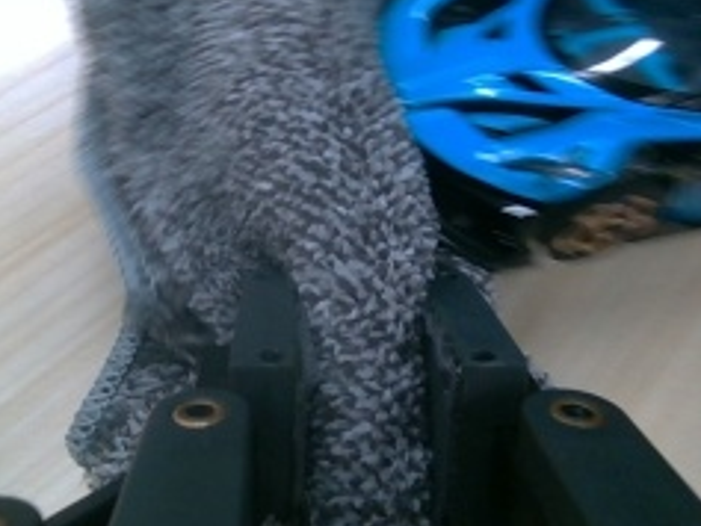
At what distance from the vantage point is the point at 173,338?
9.9 centimetres

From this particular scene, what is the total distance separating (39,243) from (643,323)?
15.6cm

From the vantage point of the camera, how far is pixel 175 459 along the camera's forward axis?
61 mm

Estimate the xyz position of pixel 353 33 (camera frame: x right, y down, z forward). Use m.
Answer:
(0.000, -0.039, 0.109)

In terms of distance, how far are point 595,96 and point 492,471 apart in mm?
71

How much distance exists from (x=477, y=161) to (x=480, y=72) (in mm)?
30

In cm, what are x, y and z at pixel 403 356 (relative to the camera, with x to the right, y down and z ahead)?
(0.7, 1.3, 8.9)

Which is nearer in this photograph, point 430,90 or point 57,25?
point 430,90

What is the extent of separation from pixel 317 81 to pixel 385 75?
12 millimetres

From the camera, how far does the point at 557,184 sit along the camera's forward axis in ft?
0.356

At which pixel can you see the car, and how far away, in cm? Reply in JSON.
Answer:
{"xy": [643, 51], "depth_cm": 12.1}

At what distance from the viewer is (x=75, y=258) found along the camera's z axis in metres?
0.157

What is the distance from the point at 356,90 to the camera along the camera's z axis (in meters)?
0.100

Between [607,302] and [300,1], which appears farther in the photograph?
[607,302]

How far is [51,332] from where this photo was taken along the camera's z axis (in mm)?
147

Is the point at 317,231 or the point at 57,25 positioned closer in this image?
the point at 317,231

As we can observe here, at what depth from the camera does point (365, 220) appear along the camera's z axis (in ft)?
0.304

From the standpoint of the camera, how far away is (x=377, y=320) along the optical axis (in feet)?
0.293
